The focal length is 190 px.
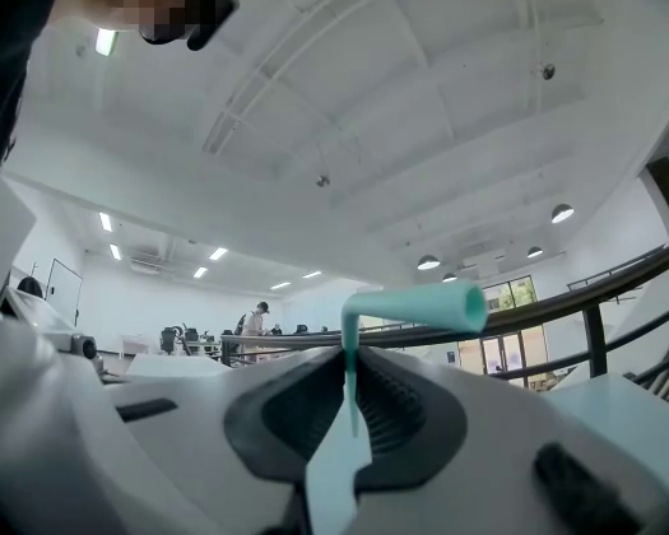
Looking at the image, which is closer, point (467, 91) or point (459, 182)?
point (467, 91)

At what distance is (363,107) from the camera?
83.66 inches

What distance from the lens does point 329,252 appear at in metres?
4.04

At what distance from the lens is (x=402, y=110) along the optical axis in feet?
7.31

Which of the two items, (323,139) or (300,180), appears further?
(300,180)

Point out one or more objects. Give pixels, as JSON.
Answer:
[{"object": "straw", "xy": [413, 306]}]

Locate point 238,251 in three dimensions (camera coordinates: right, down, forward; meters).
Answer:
(-1.360, -0.214, 2.620)

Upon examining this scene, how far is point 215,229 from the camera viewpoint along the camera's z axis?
2.40 meters

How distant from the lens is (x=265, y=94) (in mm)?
1859

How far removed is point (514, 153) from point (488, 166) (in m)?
0.62

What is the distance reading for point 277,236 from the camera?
10.342 ft

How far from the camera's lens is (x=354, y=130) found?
7.952ft

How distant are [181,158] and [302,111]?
5.849 ft

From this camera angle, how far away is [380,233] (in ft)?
17.81

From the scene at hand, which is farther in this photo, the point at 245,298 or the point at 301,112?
the point at 245,298

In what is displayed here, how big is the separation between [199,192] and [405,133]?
326.9cm

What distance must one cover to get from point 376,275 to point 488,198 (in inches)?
143.14

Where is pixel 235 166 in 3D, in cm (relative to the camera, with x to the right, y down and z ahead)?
(-159.6, -157.3, 267.3)
